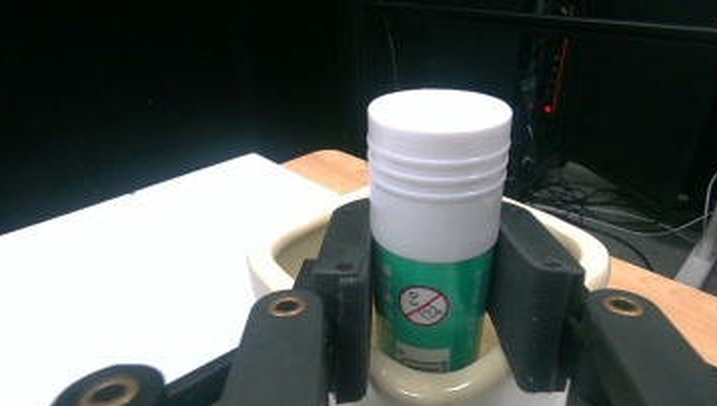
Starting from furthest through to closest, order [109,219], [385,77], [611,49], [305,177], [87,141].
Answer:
[611,49]
[385,77]
[87,141]
[305,177]
[109,219]

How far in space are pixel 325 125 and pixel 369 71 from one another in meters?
0.232

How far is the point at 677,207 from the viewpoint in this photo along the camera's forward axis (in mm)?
1506

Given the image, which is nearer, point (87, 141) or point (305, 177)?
point (305, 177)

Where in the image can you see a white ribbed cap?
[439,247]

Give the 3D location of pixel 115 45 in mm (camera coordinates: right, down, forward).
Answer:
(-528, -345, 974)

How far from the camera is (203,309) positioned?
263 mm

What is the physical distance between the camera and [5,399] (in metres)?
0.211

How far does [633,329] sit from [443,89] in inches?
53.93

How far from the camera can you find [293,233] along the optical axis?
0.434 ft

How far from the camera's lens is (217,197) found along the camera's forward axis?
1.292 ft

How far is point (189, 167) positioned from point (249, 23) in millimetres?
411

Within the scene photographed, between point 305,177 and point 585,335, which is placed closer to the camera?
point 585,335

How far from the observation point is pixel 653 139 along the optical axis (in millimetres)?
1419

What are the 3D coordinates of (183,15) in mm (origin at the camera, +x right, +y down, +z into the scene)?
(-410, -443, 1045)

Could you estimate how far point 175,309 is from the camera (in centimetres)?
26.4

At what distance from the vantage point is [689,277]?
4.144ft

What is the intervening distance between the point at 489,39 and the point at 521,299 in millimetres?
1354
